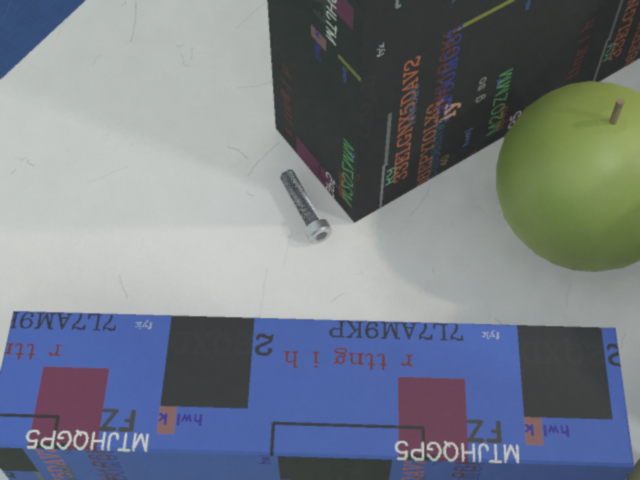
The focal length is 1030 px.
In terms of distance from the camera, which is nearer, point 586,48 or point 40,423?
point 40,423

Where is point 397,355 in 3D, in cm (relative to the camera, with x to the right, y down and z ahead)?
(2.3, 3.5, 30.7)

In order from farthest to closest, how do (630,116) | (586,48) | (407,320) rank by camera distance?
(586,48) → (407,320) → (630,116)

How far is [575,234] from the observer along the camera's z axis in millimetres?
329

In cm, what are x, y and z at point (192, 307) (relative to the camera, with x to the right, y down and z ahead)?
(-4.5, 2.4, 35.9)

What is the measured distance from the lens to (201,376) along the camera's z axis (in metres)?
0.30

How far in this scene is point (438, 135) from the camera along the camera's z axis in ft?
1.20

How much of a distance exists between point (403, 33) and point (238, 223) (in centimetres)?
10.7

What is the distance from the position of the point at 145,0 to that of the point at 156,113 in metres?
0.06

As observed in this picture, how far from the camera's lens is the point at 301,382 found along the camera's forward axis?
0.992 feet

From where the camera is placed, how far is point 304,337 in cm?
31.0

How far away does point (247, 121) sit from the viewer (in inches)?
15.88

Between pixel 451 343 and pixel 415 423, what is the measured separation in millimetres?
28

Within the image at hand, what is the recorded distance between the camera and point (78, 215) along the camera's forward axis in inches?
14.96

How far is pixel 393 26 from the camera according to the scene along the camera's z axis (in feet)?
0.98

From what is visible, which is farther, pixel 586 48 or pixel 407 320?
pixel 586 48

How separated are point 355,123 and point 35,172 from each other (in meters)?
0.14

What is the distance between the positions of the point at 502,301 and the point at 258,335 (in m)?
0.10

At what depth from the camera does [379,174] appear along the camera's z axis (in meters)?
0.36

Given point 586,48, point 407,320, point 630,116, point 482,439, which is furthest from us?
point 586,48

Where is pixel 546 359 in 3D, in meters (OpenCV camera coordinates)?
(0.067, 0.036, 0.306)

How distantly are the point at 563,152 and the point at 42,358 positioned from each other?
0.568 feet
